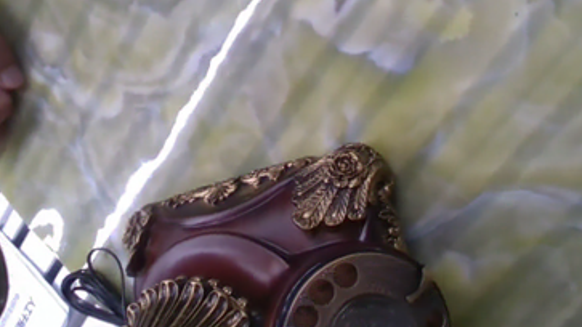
which is nearer, the spot at pixel (395, 322) or the spot at pixel (98, 169)
spot at pixel (395, 322)
From where the camera stands, is the spot at pixel (396, 0) or the spot at pixel (141, 88) closer?
spot at pixel (396, 0)
Depth of the spot at pixel (268, 109) from the viewer in millimetres? Number only.
441
How far does the spot at pixel (268, 109) sit from the spot at pixel (141, 88) in millimetres? Number only.
98
Estimate the distance between the camera and the spot at pixel (318, 122). (in millimetres) Number only.
426
Compute the depth of the spot at pixel (159, 265) in camera coordinates. (in millimetres) Number only.
397
